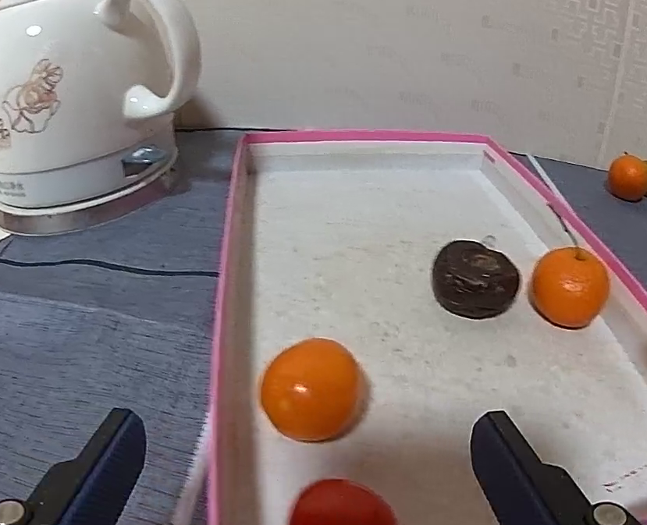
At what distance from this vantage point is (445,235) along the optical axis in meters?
0.276

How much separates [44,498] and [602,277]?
22.7 centimetres

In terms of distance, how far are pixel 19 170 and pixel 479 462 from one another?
0.287m

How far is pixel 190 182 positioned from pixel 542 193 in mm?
236

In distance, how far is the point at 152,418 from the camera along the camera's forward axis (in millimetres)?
162

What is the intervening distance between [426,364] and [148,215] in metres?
0.195

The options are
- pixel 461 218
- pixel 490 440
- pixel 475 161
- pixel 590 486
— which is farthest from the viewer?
pixel 475 161

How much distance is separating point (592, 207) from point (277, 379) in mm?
295

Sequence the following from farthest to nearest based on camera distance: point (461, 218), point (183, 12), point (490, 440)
point (461, 218) → point (183, 12) → point (490, 440)

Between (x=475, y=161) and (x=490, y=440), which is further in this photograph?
(x=475, y=161)

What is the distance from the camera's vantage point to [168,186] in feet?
1.048

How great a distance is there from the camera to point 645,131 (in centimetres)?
36.5

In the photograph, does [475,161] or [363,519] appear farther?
[475,161]

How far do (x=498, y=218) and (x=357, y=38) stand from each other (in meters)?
0.187

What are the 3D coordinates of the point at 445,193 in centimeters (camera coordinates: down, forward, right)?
(-4.8, 32.0, 8.3)

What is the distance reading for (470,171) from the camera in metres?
0.349

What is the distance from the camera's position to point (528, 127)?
38.4 centimetres

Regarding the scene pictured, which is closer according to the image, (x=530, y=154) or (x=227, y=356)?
(x=227, y=356)

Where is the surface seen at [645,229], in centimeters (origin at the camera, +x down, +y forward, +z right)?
(-2.7, 30.3, 24.3)

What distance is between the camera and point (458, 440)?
159 mm

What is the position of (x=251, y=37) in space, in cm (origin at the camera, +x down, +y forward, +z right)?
(-18.8, 36.6, -5.8)

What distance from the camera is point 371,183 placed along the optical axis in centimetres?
32.7

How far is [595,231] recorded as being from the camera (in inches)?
11.48
